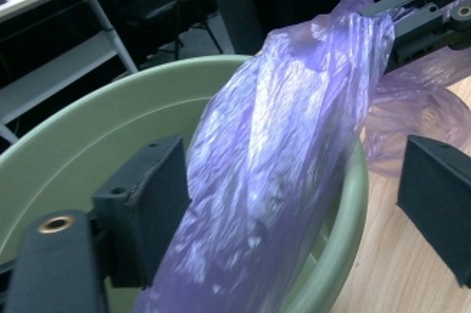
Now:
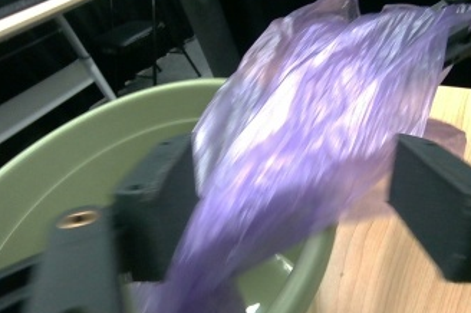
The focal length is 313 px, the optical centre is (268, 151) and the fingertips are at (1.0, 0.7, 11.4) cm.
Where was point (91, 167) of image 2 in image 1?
[107, 141]
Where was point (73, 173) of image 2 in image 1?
[90, 146]
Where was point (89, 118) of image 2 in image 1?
[105, 92]
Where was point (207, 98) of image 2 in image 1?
[225, 77]
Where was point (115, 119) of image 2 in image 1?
[132, 94]
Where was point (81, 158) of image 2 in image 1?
[98, 132]
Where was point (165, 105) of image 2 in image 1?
[184, 81]
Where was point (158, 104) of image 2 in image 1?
[177, 80]
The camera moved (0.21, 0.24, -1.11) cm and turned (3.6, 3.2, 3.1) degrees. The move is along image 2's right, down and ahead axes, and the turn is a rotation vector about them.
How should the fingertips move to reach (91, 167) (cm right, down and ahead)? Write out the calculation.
Same point in image 1: (107, 141)
Lens distortion: small
Corrected for the turn = (107, 141) rotated by (-3.6, -3.2, -3.1) degrees = (84, 170)
Parallax in x = 84 - 91 = -7 px, too small to triangulate
Depth by eye: about 24.0 cm
Right of the camera = (x - centre x) * depth / focal length = (91 - 268) * 24.0 / 313 = -13.6 cm
Down from the camera = (y - centre y) * depth / focal length = (167 - 151) * 24.0 / 313 = 1.2 cm
Offset = (right, down, depth) - fingertips = (-13.6, 1.2, 24.0) - (1.0, 0.7, 11.4) = (-14.6, 0.5, 12.6) cm
Between the fingers? no
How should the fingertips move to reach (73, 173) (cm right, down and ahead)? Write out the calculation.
Same point in image 1: (90, 146)
Lens distortion: small
Corrected for the turn = (90, 146) rotated by (-3.6, -3.2, -3.1) degrees = (66, 176)
Parallax in x = 66 - 73 = -7 px, too small to triangulate
Depth by eye: about 23.3 cm
Right of the camera: about -14.7 cm
Down from the camera: about 1.7 cm
Offset = (right, down, depth) - fingertips = (-14.7, 1.7, 23.3) - (1.0, 0.7, 11.4) = (-15.7, 1.0, 11.9) cm
Between the fingers? no
